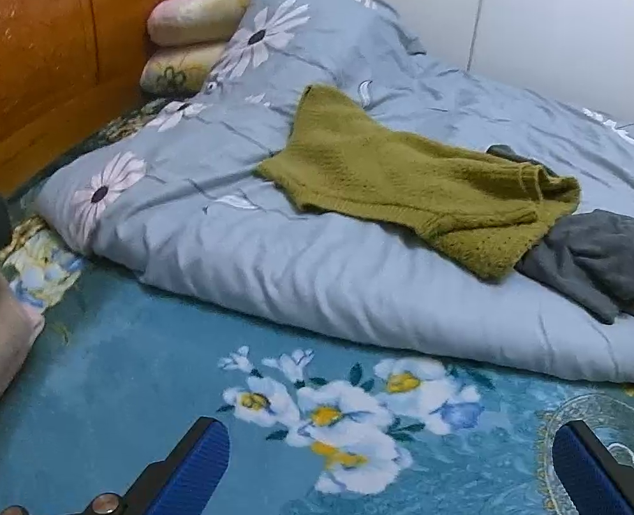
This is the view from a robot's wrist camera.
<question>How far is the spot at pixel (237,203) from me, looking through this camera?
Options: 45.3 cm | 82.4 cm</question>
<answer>45.3 cm</answer>
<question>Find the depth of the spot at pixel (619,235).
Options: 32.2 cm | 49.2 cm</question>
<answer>32.2 cm</answer>
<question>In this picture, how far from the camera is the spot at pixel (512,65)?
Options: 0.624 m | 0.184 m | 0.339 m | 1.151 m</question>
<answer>1.151 m</answer>
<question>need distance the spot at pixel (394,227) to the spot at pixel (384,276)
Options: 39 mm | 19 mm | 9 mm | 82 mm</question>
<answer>82 mm</answer>
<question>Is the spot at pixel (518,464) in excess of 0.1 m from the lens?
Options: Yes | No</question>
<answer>Yes</answer>
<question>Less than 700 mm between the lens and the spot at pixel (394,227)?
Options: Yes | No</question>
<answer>Yes</answer>
